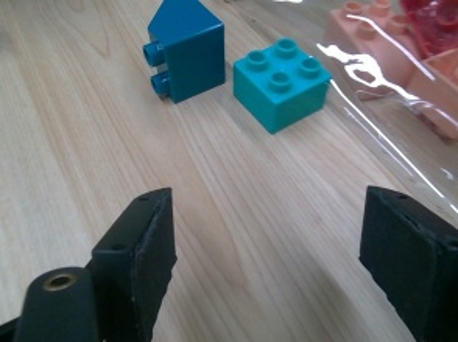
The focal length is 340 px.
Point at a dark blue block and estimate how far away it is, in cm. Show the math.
Pixel: (183, 50)
Opposite edges: (144, 52), (223, 49)
Span in the image = sqrt((223 - 144)^2 + (52 - 49)^2) = 79 px
Actual span ≈ 3.4 cm
Depth = focal length * actual span / span in the image = 340 * 3.4 / 79 = 14.6 cm
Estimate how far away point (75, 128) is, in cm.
15.2
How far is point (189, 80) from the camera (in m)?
0.15
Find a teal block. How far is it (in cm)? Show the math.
Pixel: (282, 78)
Opposite edges: (252, 52), (309, 113)
Span in the image = sqrt((309 - 252)^2 + (113 - 52)^2) = 83 px
Actual span ≈ 3.7 cm
Depth = focal length * actual span / span in the image = 340 * 3.7 / 83 = 15.2 cm
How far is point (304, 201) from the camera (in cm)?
13.4
